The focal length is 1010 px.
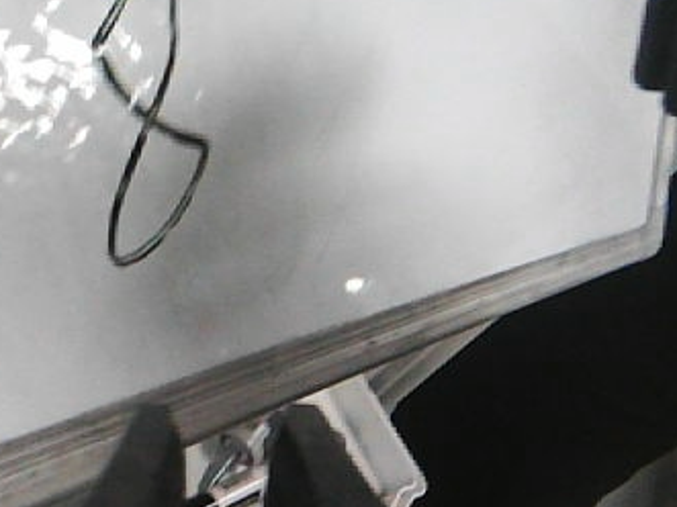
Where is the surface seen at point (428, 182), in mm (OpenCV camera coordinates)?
(36, -28, 408)

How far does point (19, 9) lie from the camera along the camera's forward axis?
0.739 feet

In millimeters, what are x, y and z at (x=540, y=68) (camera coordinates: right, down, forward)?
(92, -85, 468)

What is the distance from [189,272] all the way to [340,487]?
0.208m

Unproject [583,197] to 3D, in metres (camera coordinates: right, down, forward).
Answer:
(0.129, -0.030, 0.552)

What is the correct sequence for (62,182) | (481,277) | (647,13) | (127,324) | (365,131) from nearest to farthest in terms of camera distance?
(647,13) → (62,182) → (127,324) → (365,131) → (481,277)

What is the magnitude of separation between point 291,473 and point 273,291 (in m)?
0.236

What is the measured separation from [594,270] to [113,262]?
0.367 meters

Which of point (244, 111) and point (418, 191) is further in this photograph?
point (418, 191)

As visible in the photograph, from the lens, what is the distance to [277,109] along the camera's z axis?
0.315 meters

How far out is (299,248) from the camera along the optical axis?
0.343 meters

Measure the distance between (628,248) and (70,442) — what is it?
17.46 inches

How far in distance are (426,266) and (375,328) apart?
4.3 centimetres

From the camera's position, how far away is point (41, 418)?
0.259 m

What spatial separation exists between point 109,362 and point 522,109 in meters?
0.257

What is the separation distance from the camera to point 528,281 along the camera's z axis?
508 millimetres

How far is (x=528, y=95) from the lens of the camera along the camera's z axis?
46.5cm

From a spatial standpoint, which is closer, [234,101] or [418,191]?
[234,101]

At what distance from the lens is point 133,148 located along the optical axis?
0.873 feet

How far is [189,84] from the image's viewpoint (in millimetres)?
279

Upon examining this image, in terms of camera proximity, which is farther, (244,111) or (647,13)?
(244,111)

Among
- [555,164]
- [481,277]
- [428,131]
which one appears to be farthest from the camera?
[555,164]

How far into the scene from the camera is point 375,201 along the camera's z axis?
37.7cm
